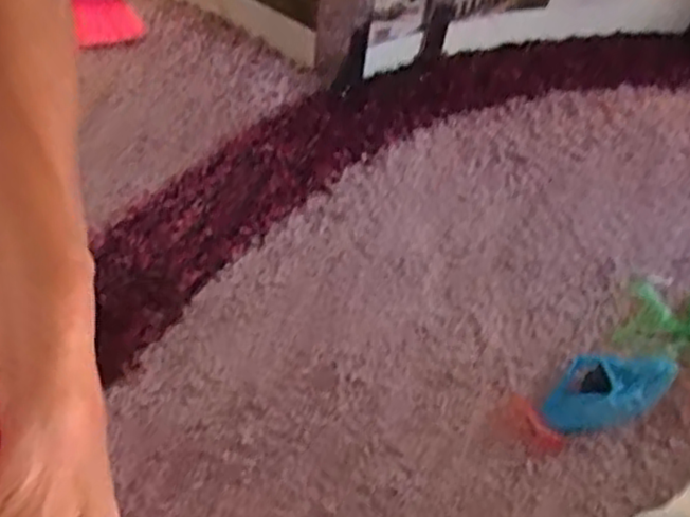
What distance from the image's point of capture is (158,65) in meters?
1.835

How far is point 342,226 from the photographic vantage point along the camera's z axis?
1540mm

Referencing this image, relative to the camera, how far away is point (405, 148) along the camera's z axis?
169.2 centimetres

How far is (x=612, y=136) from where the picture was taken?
5.768ft

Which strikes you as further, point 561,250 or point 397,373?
point 561,250

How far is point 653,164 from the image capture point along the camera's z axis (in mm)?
1663

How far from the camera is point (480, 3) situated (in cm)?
187.3

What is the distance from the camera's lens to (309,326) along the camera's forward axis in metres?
1.396

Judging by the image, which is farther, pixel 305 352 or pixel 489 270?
pixel 489 270

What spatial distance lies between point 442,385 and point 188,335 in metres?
0.458

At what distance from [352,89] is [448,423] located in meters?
0.859

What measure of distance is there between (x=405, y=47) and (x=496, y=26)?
0.896 ft

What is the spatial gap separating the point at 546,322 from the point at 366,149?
54.8cm

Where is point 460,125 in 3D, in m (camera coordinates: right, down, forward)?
(0.267, -0.306, 1.774)

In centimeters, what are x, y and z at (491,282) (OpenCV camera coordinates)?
(28.8, 4.9, 150.3)

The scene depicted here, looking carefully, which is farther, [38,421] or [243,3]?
[243,3]

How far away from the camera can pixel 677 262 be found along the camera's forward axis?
153.9cm

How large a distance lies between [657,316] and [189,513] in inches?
35.97

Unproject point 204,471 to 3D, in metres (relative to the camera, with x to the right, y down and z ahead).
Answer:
(-0.223, 0.338, 1.197)

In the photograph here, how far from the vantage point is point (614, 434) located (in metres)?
1.295

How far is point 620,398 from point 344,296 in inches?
20.56

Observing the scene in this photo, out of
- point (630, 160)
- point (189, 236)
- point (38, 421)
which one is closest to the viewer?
point (38, 421)

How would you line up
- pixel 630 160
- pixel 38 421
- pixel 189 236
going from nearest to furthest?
pixel 38 421
pixel 189 236
pixel 630 160
